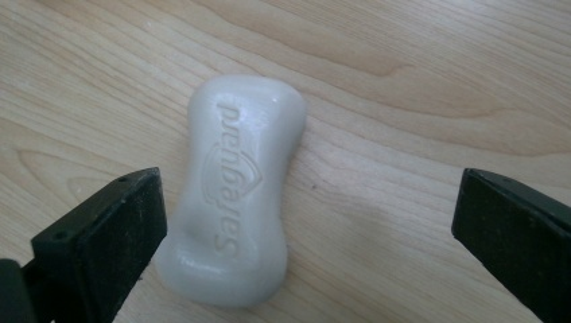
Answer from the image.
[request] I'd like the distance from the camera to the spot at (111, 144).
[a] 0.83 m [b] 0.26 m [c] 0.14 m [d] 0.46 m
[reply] [c] 0.14 m
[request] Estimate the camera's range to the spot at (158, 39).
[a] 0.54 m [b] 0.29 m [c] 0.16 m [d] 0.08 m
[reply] [c] 0.16 m
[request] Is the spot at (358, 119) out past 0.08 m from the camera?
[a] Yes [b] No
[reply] [a] Yes
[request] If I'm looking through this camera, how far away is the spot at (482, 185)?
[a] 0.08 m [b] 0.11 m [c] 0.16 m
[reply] [a] 0.08 m
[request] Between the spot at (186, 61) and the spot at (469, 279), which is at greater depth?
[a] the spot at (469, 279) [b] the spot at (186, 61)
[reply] [b] the spot at (186, 61)
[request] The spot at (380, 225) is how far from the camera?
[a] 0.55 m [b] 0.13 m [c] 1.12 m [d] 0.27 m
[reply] [b] 0.13 m
